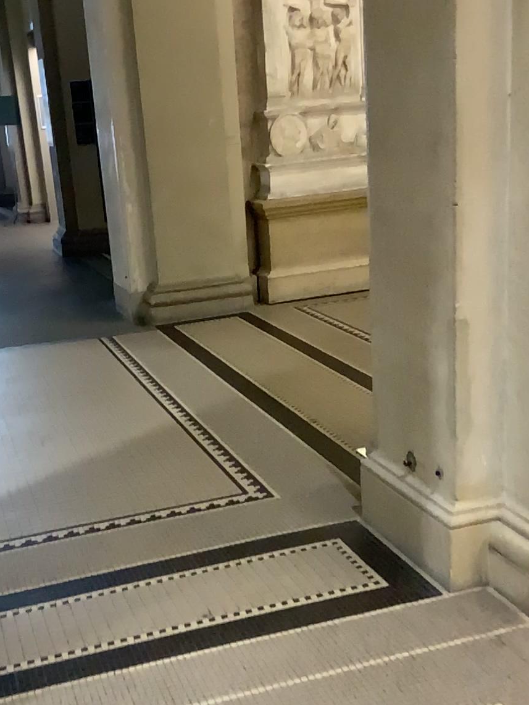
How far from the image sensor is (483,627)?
111 inches

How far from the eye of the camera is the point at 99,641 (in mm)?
2864

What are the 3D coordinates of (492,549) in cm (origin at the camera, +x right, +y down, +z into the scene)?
(68, 59, 297)

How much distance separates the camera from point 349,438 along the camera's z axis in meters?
4.53

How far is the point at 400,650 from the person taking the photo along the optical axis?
2.73 m

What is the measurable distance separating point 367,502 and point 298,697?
108cm

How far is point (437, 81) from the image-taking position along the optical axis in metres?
2.75

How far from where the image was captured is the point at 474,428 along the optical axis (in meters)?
3.01

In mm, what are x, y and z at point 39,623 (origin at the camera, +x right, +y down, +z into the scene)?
(-698, 839, 2985)

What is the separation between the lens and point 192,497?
390 centimetres

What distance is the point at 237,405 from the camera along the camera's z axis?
4932mm

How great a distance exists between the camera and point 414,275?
9.83 ft

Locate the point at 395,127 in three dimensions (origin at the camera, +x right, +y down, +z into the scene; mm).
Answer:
(389, -668, 3005)
